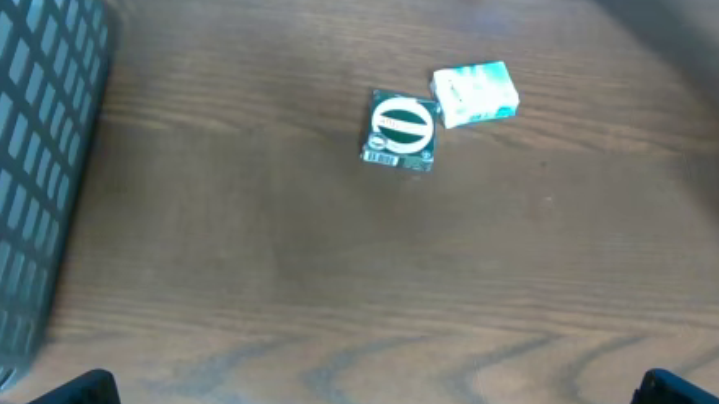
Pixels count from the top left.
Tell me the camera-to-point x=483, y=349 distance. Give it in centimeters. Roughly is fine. 44
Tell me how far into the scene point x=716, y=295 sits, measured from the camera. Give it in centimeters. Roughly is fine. 48
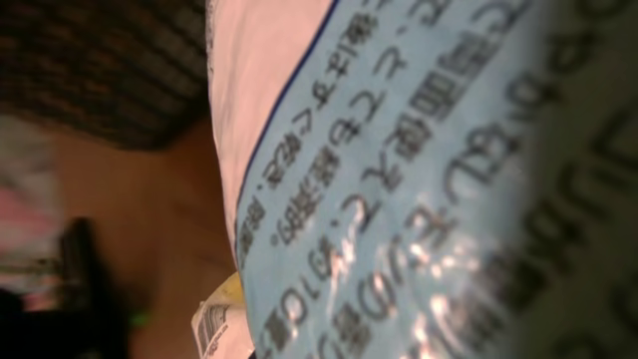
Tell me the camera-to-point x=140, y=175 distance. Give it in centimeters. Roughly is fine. 54
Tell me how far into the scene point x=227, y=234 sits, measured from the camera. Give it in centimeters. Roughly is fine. 41
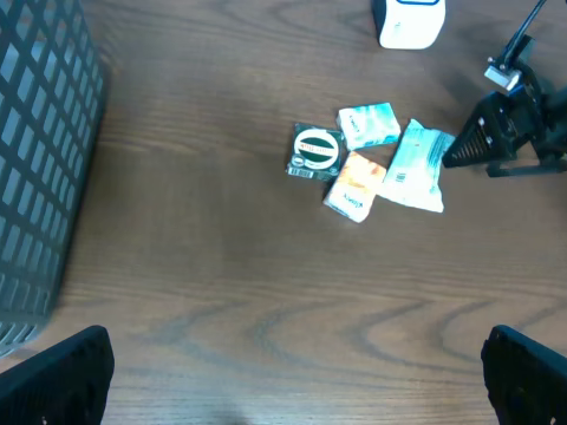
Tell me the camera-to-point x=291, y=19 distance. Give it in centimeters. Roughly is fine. 58
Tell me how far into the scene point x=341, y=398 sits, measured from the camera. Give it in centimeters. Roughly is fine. 41
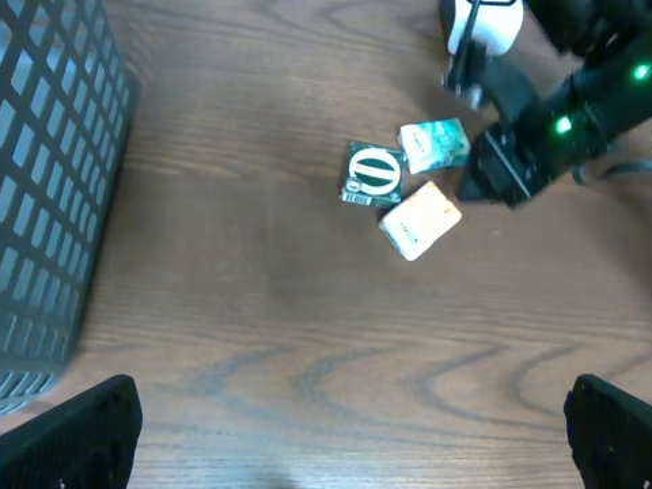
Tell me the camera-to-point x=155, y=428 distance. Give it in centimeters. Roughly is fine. 40
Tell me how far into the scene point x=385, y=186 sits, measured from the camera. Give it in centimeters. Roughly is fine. 47
